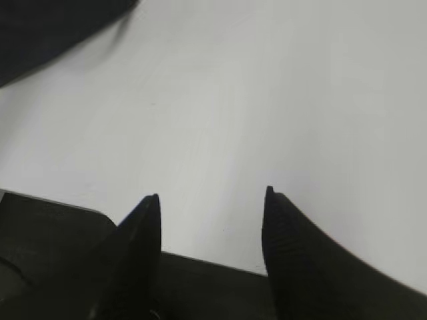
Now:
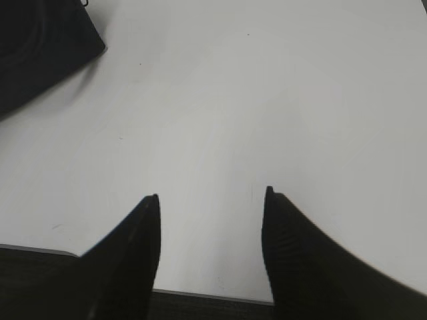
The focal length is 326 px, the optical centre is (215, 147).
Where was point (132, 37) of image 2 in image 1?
out of view
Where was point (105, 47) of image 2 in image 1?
[137, 1]
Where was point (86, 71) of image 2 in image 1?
[118, 25]
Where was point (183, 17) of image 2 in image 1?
out of view
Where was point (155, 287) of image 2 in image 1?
[170, 250]
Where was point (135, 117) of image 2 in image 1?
[163, 81]
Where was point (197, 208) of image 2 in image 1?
[215, 182]
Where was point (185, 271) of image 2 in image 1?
[198, 240]
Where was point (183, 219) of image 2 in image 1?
[201, 191]
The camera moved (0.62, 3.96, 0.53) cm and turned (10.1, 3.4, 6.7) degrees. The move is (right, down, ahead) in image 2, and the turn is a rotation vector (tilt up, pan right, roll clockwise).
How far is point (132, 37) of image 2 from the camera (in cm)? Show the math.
Match in image 1: out of view, so can't triangulate
Depth ≈ 51.8 cm
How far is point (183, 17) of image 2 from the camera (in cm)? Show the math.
Match in image 1: out of view, so can't triangulate
Depth ≈ 54.4 cm
